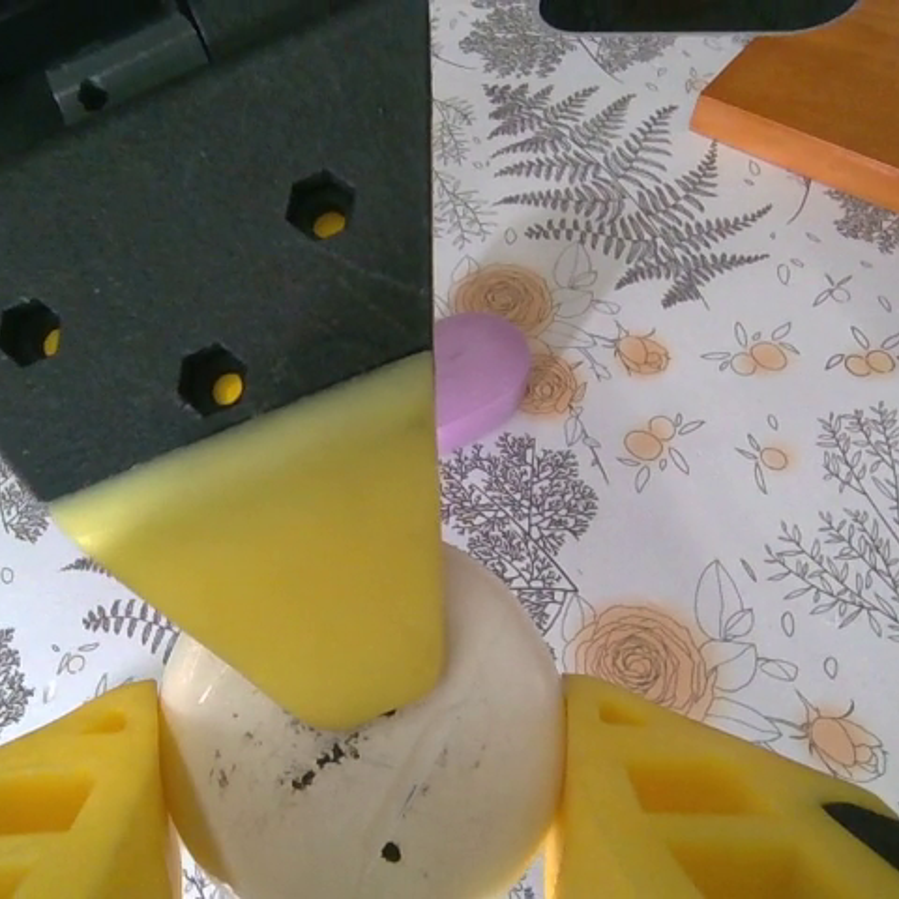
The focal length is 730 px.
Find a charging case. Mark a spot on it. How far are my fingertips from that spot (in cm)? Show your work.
Where the fingertips would meet: pixel (359, 727), depth ≈ 9.3 cm
Charging case: pixel (476, 750), depth ≈ 7.8 cm
Forward = object depth - fingertip depth = 7.8 - 9.3 = -1.5 cm
Right of the fingertips ≈ 1.2 cm
Down from the fingertips ≈ -0.3 cm
Total distance = √(forward² + right² + down²) = √((-1.5)² + 1.2² + (-0.3)²) = 1.9 cm
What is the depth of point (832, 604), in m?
0.22
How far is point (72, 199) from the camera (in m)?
0.06
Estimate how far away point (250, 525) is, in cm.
6.1
